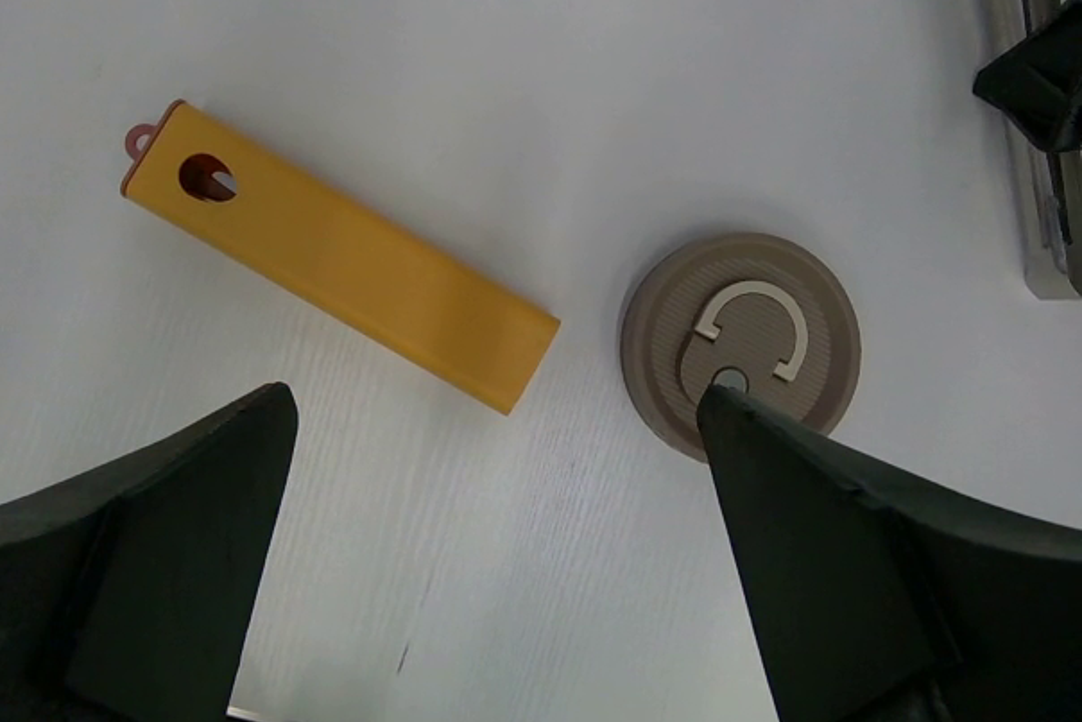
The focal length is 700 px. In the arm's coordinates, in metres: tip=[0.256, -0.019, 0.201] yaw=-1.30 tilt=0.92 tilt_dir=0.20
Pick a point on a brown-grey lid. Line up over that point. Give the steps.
Brown-grey lid: at (746, 309)
Going straight down, the gripper lands at: (474, 378)
Gap right in the image ≈ 0.130 m
Gap up in the image ≈ 0.034 m
Image right, in the arm's axes = (cos(yaw), sin(yaw)) = (cos(-1.30), sin(-1.30)) = (0.267, -0.964)
Image up, in the arm's axes = (-sin(yaw), cos(yaw)) = (0.964, 0.267)
Move = gap right · image right + gap up · image up = 0.130 · (0.267, -0.964) + 0.034 · (0.964, 0.267) = (0.067, -0.116) m
New position = tip + move = (0.256, -0.019) + (0.067, -0.116) = (0.323, -0.135) m
Distance to move = √(0.067² + (-0.116)²) = 0.134 m
Lined up already (within 0.02 m)? 0.134 ≥ 0.02, so no
